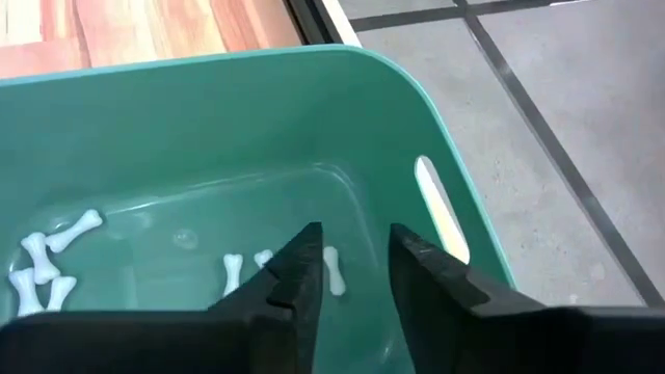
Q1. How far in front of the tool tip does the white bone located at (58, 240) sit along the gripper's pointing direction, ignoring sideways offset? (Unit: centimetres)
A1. roughly 4.6 centimetres

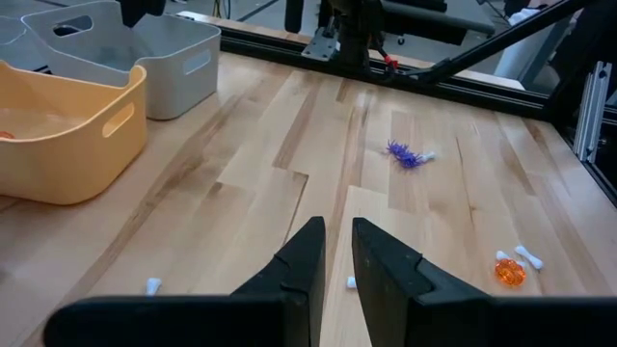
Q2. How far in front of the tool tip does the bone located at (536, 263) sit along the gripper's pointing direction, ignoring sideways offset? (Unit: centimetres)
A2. roughly 14.3 centimetres

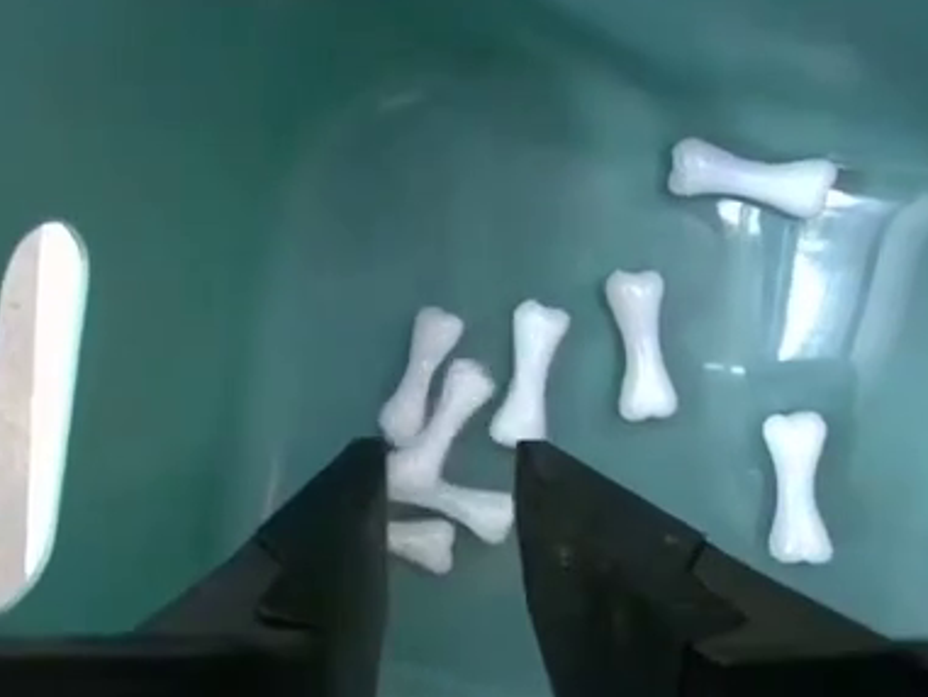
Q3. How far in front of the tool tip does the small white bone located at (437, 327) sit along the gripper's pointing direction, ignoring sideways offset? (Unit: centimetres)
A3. roughly 3.4 centimetres

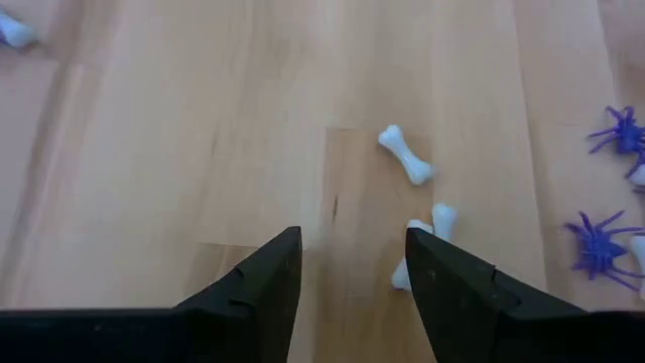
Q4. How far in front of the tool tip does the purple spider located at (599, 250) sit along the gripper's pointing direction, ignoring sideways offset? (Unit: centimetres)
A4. roughly 1.4 centimetres

